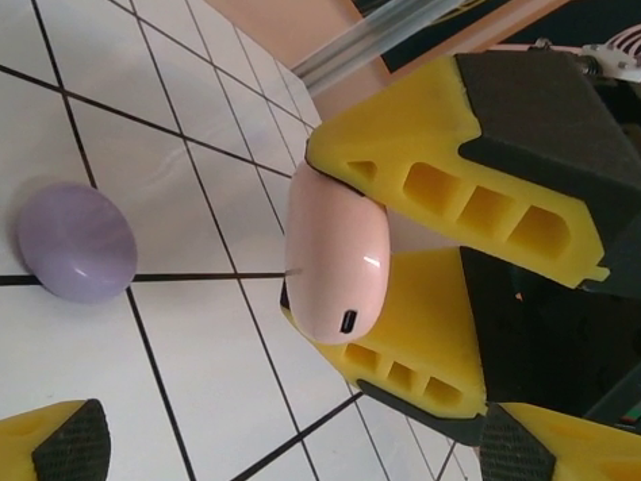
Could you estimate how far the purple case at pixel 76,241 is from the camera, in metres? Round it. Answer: 0.19 m
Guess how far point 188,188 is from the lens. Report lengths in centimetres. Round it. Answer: 32 cm
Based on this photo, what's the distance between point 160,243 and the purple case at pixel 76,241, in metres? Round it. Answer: 0.08 m
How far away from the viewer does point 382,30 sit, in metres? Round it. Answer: 0.76 m
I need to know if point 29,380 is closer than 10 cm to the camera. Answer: No
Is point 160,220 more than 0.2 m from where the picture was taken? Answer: Yes
